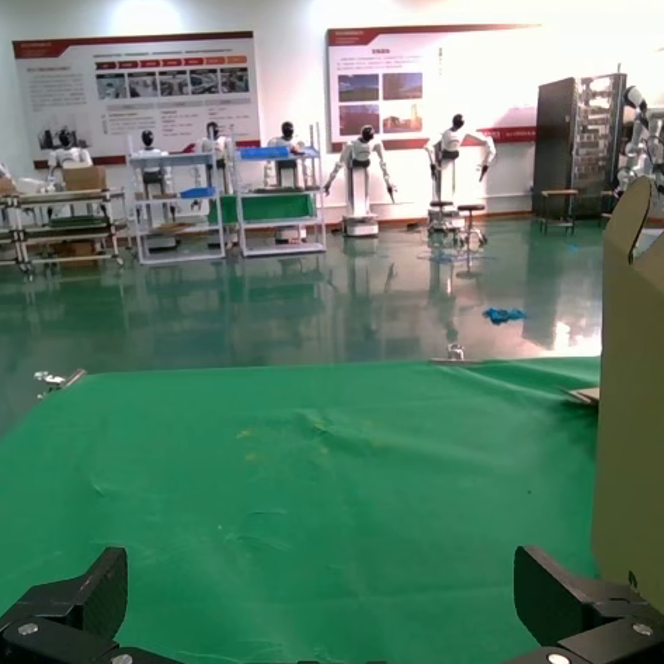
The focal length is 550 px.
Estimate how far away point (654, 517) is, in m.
0.32
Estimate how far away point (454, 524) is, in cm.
49.4
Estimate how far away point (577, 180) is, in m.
5.73
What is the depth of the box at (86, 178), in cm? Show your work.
Actual size ~ 38.0 cm
Opposite edges: (63, 178), (105, 178)
Apparent size = 105 - 63 = 42 px
Distance = focal length * actual size / apparent size = 550 * 38.0 / 42 = 497.6 cm
